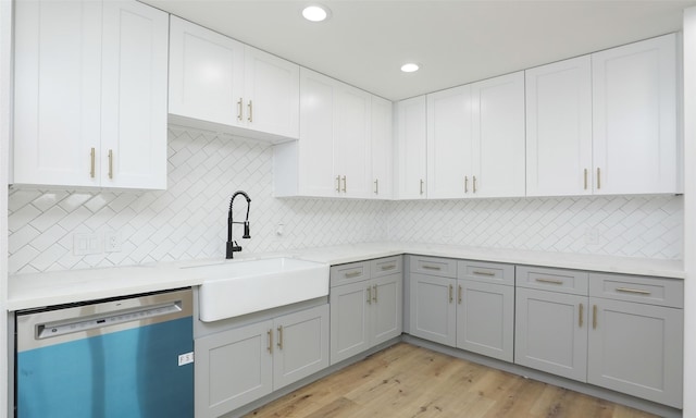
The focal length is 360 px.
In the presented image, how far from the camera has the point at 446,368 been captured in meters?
2.87

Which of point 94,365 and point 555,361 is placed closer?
point 94,365

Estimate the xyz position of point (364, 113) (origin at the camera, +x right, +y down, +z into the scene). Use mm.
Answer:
(162, -916, 3461)

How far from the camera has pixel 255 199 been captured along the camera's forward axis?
9.70 feet

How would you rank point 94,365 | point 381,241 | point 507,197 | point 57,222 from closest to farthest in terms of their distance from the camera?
point 94,365 < point 57,222 < point 507,197 < point 381,241

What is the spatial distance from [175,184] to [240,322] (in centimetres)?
108

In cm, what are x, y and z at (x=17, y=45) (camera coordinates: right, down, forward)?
(-148, -73, 162)

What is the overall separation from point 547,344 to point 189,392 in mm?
2367

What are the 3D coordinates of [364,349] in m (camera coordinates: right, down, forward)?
(0.14, 1.15, 2.95)

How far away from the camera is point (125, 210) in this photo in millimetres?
2244

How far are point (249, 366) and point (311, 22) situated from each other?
2.11m

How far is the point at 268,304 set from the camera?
2145 mm

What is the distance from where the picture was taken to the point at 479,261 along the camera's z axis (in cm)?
289

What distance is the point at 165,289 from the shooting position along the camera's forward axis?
1.78 metres

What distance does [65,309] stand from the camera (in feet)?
4.95

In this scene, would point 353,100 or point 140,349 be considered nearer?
point 140,349

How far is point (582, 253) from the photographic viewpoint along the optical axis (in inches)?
115

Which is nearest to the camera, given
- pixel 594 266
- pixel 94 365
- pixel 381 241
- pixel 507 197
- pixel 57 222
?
pixel 94 365

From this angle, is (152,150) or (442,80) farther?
(442,80)

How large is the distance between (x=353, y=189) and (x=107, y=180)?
6.45 feet

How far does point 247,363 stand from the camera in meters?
2.12

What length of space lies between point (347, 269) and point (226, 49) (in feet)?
5.79

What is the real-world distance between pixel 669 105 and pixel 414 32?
173 centimetres
